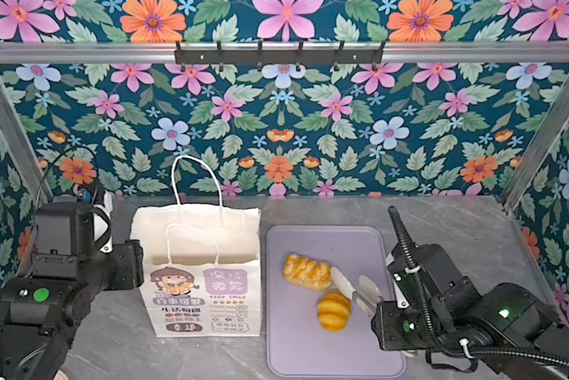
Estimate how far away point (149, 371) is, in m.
0.950
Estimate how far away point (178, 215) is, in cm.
85.8
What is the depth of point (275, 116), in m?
1.096
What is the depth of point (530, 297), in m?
0.504
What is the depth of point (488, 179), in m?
1.227
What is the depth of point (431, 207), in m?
1.224
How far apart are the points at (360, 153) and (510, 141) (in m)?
0.345
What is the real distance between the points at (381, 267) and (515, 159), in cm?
44.0
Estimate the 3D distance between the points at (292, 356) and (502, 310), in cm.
51.5
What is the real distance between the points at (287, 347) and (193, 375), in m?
0.192
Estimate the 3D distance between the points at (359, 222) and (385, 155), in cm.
17.1
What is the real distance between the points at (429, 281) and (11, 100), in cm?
95.0
